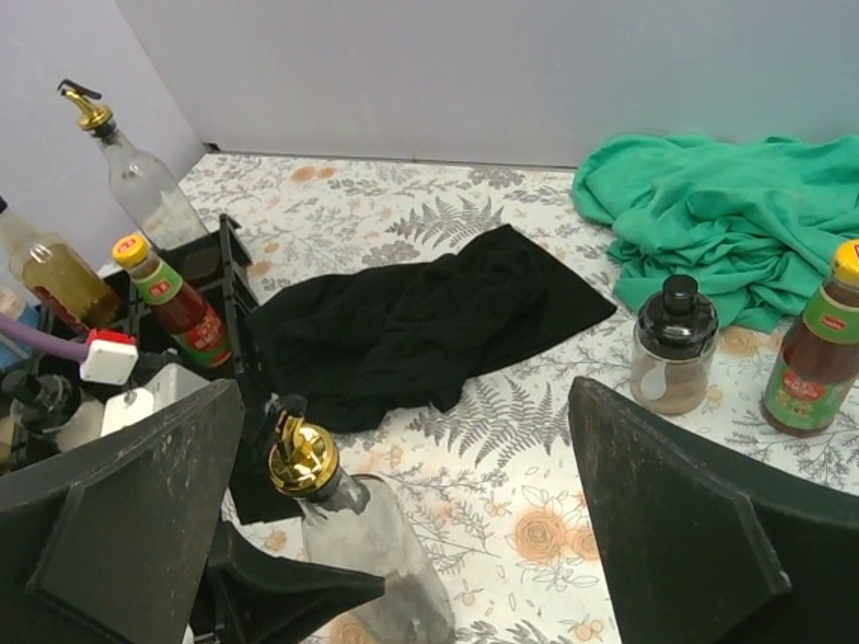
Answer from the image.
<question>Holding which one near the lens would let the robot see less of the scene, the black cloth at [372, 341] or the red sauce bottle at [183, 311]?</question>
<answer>the black cloth</answer>
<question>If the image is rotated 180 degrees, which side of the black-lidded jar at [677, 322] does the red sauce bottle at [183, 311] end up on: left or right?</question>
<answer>right</answer>
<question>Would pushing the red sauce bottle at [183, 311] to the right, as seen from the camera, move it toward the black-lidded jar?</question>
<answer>yes</answer>
